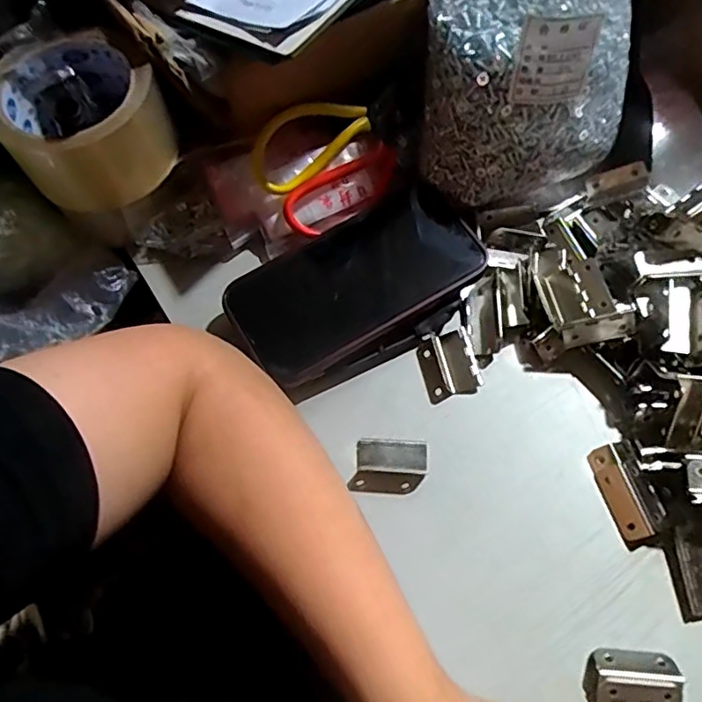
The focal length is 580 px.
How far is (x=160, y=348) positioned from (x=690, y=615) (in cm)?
31.0

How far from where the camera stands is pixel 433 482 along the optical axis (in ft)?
1.135

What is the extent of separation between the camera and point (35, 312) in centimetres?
38.5

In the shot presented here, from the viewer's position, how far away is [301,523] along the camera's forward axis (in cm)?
27.3

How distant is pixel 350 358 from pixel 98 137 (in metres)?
0.186

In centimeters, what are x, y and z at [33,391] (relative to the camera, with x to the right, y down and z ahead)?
(-13.0, 1.7, 23.7)

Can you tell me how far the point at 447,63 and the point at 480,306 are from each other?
0.149 metres

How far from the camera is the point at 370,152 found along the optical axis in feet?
1.303

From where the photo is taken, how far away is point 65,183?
335mm

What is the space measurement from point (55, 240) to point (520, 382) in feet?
1.069

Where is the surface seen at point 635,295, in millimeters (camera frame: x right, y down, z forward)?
(172, -34, 353)

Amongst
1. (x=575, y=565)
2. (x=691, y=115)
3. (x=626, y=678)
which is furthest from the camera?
(x=691, y=115)

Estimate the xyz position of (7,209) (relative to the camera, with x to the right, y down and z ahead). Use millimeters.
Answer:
(-228, -94, 384)

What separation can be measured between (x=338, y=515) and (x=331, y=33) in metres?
0.264

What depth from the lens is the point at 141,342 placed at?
29.5 centimetres

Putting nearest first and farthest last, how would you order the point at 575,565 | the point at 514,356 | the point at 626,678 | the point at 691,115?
the point at 626,678, the point at 575,565, the point at 514,356, the point at 691,115

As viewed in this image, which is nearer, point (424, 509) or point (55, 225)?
point (424, 509)

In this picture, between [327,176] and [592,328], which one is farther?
[327,176]

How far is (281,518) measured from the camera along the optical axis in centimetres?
27.4

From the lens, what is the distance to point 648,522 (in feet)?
1.060

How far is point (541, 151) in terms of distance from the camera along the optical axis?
36.3cm

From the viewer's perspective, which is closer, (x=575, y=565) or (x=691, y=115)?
(x=575, y=565)

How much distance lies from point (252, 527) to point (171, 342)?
0.101 m
